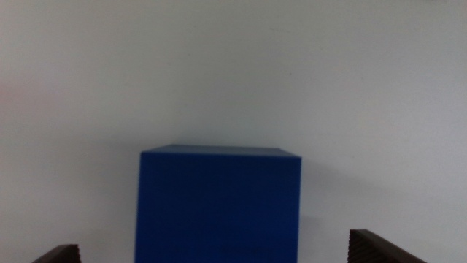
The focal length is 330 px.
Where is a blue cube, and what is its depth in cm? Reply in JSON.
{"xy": [219, 204], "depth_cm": 12.2}
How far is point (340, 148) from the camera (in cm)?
16.2
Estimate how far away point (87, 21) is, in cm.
15.8
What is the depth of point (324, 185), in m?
0.163
